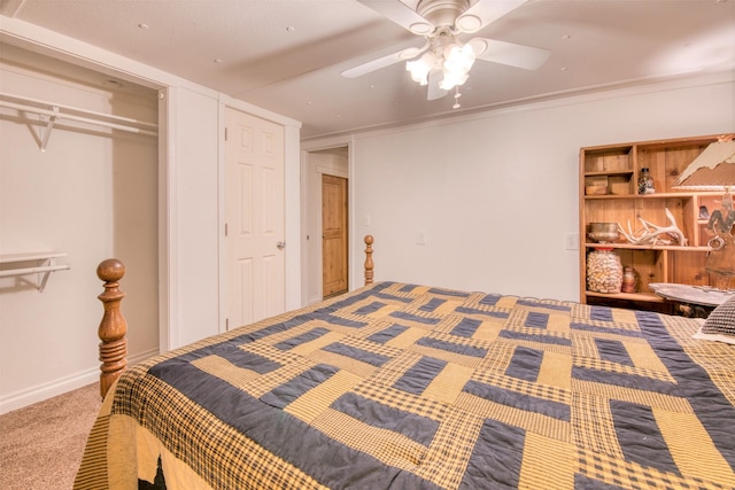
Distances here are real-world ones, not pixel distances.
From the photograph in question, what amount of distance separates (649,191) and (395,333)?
2331 millimetres

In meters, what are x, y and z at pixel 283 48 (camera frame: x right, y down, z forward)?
(-0.53, -1.23, 2.03)

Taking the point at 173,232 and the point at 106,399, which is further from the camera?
the point at 173,232

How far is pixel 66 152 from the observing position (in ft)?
7.70

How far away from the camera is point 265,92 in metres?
2.73

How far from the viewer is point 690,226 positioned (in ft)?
7.79

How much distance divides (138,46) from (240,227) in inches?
58.9

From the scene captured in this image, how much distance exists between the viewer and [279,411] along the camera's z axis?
0.80m

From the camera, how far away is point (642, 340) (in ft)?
4.15

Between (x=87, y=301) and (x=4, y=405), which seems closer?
(x=4, y=405)

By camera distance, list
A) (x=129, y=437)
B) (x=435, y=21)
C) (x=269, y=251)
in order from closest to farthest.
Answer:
(x=129, y=437)
(x=435, y=21)
(x=269, y=251)

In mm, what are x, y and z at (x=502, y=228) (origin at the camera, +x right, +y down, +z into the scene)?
(1284, -153, 3078)

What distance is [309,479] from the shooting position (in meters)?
0.62

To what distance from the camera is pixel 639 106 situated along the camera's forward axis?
2.55 meters

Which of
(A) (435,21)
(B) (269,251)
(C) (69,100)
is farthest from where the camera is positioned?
(B) (269,251)

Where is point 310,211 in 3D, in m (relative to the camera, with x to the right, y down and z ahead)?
(-0.80, -0.47, 4.54)

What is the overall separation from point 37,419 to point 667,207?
4.62 meters

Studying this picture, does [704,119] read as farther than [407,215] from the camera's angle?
No

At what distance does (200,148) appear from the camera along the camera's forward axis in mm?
2635

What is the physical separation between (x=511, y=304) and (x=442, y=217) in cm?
169

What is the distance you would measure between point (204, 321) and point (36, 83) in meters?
2.01

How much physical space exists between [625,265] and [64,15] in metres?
4.03

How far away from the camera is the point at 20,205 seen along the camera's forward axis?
7.03 feet
